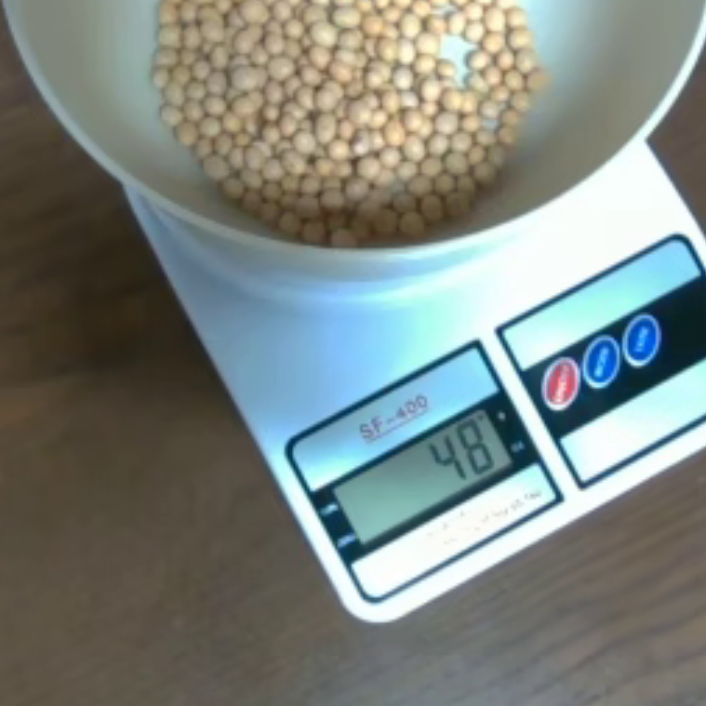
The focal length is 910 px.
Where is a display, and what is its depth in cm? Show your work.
Pixel: (459, 456)
Edges: (348, 516), (499, 436)
Apparent size = sqrt((499 - 348)**2 + (516 - 436)**2) = 171 px
Physical size ~ 5.1 cm
Distance from the camera = focal length * physical size / apparent size = 910 * 5.1 / 171 = 27.1 cm
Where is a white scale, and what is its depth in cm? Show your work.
Pixel: (464, 400)
Edges: (246, 417), (672, 192)
Apparent size = sqrt((672 - 246)**2 + (417 - 192)**2) = 482 px
Physical size ~ 15.0 cm
Distance from the camera = focal length * physical size / apparent size = 910 * 15.0 / 482 = 28.3 cm
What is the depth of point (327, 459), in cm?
27.0
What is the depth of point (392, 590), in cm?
26.8
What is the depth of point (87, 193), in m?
0.30
